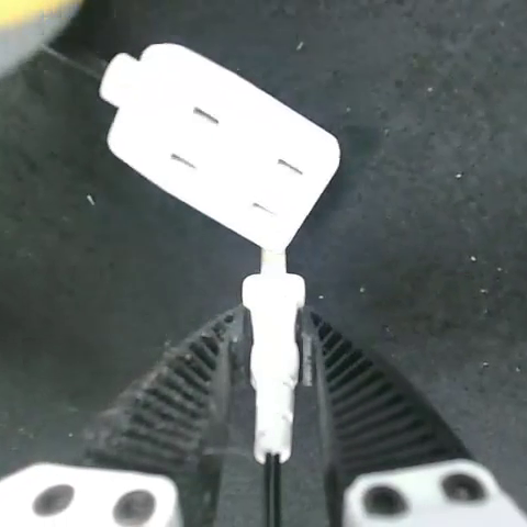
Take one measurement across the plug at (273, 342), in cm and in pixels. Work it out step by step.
Physical size: about 4.6 cm
Edge pixels: (273, 264), (273, 453)
Size in pixels = 453 - 264 = 189 px
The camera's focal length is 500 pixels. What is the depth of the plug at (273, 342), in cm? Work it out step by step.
Distance = focal length * physical size / size in pixels = 500 * 4.6 / 189 = 12.2 cm
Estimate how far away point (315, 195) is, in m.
0.12
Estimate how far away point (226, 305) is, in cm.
15.2
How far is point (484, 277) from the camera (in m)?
0.14
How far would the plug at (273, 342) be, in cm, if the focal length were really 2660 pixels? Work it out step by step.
Distance = focal length * physical size / size in pixels = 2660 * 4.6 / 189 = 64.7 cm
